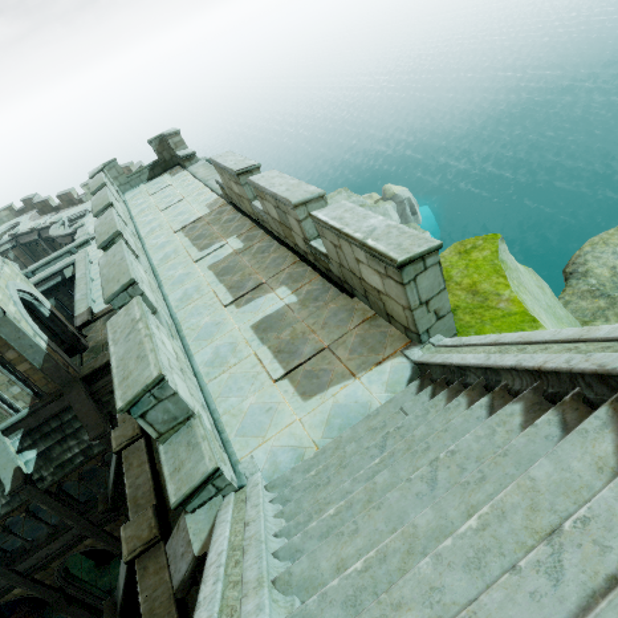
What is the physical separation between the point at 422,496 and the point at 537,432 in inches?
32.2

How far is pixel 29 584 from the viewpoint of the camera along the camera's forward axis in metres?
17.4

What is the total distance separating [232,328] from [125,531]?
6148 mm

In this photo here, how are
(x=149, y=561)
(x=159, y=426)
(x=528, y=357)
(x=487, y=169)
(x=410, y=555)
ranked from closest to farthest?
1. (x=410, y=555)
2. (x=528, y=357)
3. (x=159, y=426)
4. (x=149, y=561)
5. (x=487, y=169)

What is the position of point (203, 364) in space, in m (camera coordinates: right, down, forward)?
(-1.73, 0.91, 6.98)

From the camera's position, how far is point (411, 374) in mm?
5240

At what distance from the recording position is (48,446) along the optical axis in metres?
16.2

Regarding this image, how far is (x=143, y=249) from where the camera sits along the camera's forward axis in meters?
12.0

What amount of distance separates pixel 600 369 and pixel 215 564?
9.81 ft

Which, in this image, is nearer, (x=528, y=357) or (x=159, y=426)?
(x=528, y=357)

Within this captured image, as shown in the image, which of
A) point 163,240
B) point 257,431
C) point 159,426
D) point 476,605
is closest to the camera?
point 476,605

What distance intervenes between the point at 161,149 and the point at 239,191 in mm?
9767

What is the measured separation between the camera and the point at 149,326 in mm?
5766

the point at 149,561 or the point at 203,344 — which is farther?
the point at 149,561

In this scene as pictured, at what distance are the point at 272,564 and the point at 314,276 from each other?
5389mm

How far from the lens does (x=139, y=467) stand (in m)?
11.5

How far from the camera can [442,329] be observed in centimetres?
551

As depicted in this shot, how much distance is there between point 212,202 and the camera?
13031 millimetres

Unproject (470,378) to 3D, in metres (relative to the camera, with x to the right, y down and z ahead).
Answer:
(1.53, 0.66, 4.00)

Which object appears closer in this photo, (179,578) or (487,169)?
(179,578)

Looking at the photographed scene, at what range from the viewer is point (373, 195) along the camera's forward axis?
52.3m

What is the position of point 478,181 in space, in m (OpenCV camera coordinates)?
(23.82, -17.99, 59.55)

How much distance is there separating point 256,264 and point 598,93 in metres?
92.8
